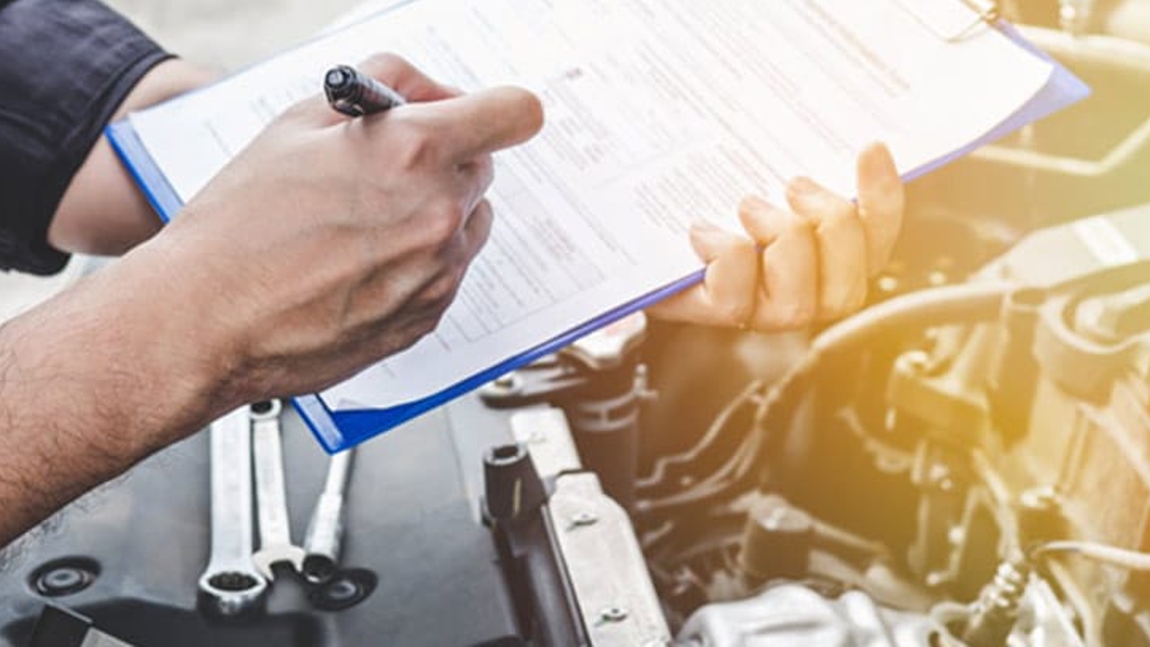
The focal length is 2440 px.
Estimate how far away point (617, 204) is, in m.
0.865
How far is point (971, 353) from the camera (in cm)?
95.8
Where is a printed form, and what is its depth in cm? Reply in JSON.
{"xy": [646, 96], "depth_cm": 89.5}
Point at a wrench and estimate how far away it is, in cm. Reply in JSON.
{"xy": [233, 520], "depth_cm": 86.5}
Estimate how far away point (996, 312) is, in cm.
93.7
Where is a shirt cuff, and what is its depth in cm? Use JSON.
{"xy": [10, 123], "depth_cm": 99.1}
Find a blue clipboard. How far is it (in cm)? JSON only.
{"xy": [390, 417], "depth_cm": 81.1}
